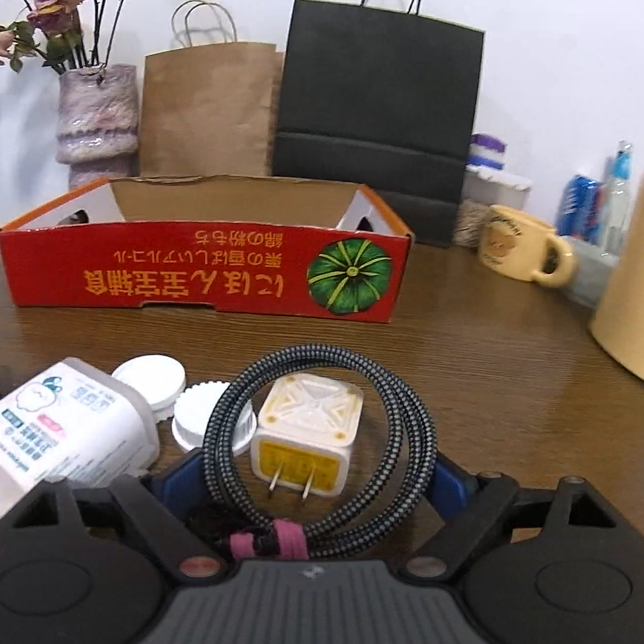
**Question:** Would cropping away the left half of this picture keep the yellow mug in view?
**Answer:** yes

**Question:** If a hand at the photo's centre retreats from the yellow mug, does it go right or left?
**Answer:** left

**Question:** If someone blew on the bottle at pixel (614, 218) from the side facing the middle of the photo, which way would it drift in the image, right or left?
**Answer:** right

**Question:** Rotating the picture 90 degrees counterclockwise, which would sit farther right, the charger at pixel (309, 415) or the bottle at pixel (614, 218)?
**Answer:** the charger

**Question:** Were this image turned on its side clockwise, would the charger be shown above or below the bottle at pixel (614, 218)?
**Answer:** above

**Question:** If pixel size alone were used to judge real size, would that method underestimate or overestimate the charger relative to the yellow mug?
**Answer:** overestimate

